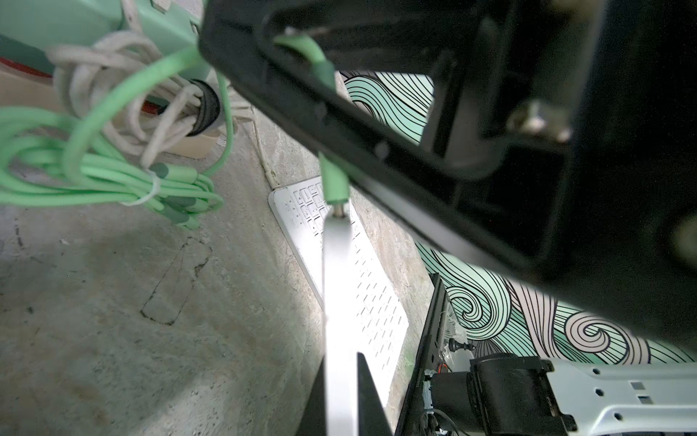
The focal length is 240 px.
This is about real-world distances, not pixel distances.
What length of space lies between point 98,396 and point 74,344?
0.080 ft

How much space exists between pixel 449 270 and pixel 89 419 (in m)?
0.623

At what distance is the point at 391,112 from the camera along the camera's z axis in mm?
572

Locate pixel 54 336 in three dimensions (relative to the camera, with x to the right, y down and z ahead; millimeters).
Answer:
(-128, 47, 108)

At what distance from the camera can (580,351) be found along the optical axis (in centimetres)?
54.7

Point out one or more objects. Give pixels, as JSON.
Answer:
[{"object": "plug", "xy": [334, 181]}]

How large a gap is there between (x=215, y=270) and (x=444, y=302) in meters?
0.535

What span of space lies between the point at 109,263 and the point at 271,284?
4.10 inches

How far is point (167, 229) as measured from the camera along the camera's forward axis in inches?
6.33

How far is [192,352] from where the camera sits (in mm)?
146

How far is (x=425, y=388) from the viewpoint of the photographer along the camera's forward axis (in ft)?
1.082

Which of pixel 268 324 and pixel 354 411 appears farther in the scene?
pixel 268 324

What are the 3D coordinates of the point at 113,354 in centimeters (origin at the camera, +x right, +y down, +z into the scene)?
(-11.4, 6.0, 12.0)

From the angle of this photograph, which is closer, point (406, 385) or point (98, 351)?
point (98, 351)

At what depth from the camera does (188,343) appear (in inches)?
5.74

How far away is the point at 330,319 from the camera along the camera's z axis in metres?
0.061

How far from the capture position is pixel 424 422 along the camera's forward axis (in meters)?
0.302

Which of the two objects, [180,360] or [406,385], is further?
[406,385]
